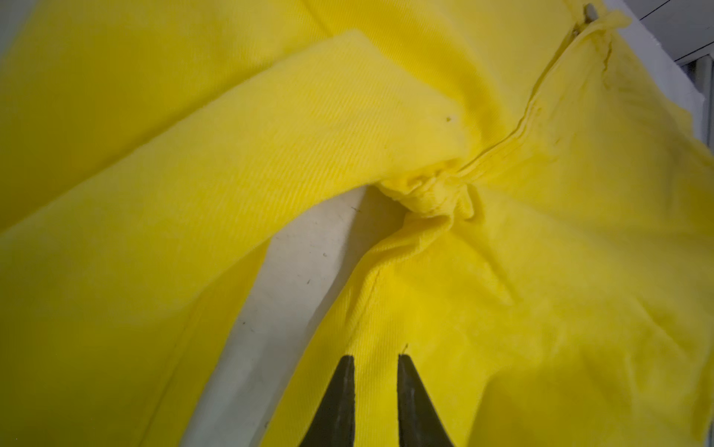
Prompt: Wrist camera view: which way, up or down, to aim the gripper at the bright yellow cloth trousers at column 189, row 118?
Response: It has to go up to point at the bright yellow cloth trousers at column 189, row 118.

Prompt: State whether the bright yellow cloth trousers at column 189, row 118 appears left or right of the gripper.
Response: Going by the photo, left.

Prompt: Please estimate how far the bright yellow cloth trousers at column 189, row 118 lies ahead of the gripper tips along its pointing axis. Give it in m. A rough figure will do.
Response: 0.04 metres.

